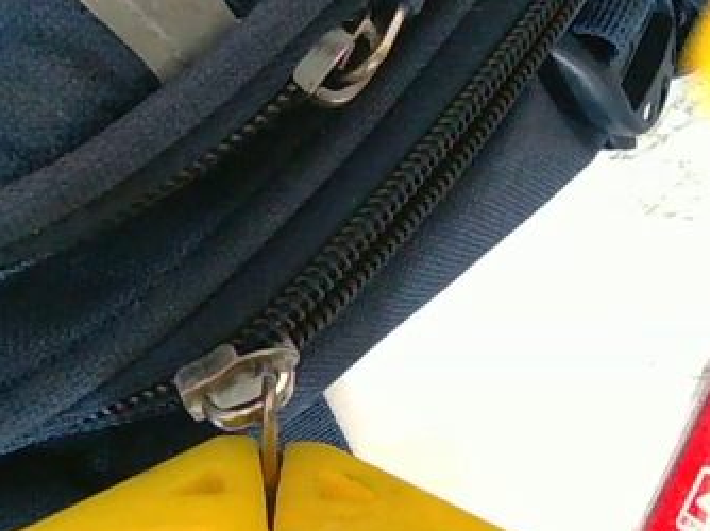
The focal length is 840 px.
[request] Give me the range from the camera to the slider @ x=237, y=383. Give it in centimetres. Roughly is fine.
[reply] Looks like 10 cm.
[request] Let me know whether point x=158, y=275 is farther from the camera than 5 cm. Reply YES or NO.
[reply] YES.
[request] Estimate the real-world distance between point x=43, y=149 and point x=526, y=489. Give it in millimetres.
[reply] approx 198 mm
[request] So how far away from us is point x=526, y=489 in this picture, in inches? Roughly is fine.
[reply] Roughly 10 in from the viewpoint.
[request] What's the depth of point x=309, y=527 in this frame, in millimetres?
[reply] Roughly 72 mm.
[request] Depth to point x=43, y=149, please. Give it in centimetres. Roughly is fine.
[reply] About 9 cm.
